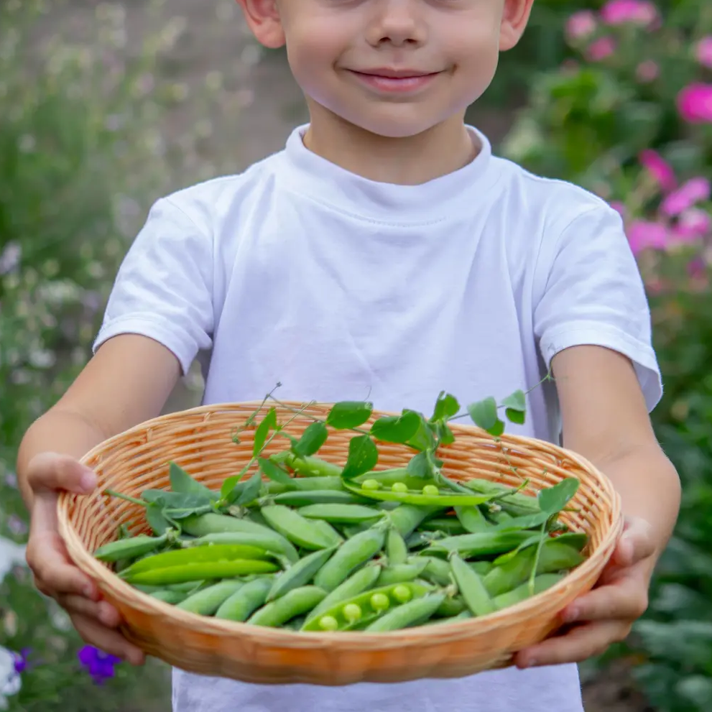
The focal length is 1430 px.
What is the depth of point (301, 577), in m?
1.43
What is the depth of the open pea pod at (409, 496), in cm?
153.0
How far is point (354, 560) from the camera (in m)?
1.45
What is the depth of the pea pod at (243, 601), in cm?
137.5
